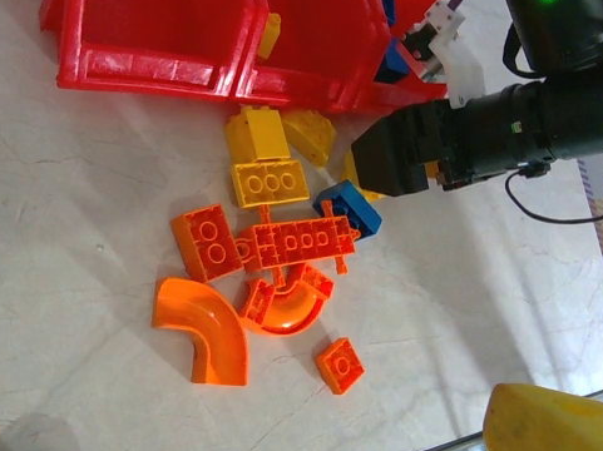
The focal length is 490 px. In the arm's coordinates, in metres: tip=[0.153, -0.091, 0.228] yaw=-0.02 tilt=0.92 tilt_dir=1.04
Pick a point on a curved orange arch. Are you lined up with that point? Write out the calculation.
Curved orange arch: at (188, 306)
Going straight down, the gripper lands at: (19, 395)
Gap right in the picture ≈ 0.095 m
Gap up in the picture ≈ 0.054 m
Picture right, in the arm's axes = (cos(yaw), sin(yaw)) = (cos(-0.02), sin(-0.02)) = (1.000, -0.020)
Picture up, in the arm's axes = (-sin(yaw), cos(yaw)) = (0.020, 1.000)
Move = gap right × picture right + gap up × picture up = 0.095 × (1.000, -0.020) + 0.054 × (0.020, 1.000) = (0.096, 0.052) m
New position = tip + move = (0.153, -0.091) + (0.096, 0.052) = (0.249, -0.039) m
Length of the move = √(0.096² + 0.052²) = 0.109 m
Lined up (within 0.02 m)? 0.109 ≥ 0.02, so no
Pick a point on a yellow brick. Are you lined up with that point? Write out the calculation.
Yellow brick: at (256, 135)
Going straight down, the gripper lands at: (19, 395)
Gap right in the picture ≈ 0.134 m
Gap up in the picture ≈ 0.179 m
Picture right, in the arm's axes = (cos(yaw), sin(yaw)) = (cos(-0.02), sin(-0.02)) = (1.000, -0.020)
Picture up, in the arm's axes = (-sin(yaw), cos(yaw)) = (0.020, 1.000)
Move = gap right × picture right + gap up × picture up = 0.134 × (1.000, -0.020) + 0.179 × (0.020, 1.000) = (0.138, 0.176) m
New position = tip + move = (0.153, -0.091) + (0.138, 0.176) = (0.291, 0.085) m
Length of the move = √(0.138² + 0.176²) = 0.224 m
Lined up (within 0.02 m)? 0.224 ≥ 0.02, so no
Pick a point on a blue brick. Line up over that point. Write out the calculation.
Blue brick: at (350, 204)
Going straight down, the gripper lands at: (19, 395)
Gap right in the picture ≈ 0.225 m
Gap up in the picture ≈ 0.143 m
Picture right, in the arm's axes = (cos(yaw), sin(yaw)) = (cos(-0.02), sin(-0.02)) = (1.000, -0.020)
Picture up, in the arm's axes = (-sin(yaw), cos(yaw)) = (0.020, 1.000)
Move = gap right × picture right + gap up × picture up = 0.225 × (1.000, -0.020) + 0.143 × (0.020, 1.000) = (0.228, 0.138) m
New position = tip + move = (0.153, -0.091) + (0.228, 0.138) = (0.381, 0.047) m
Length of the move = √(0.228² + 0.138²) = 0.267 m
Already lined up (within 0.02 m)? 0.267 ≥ 0.02, so no
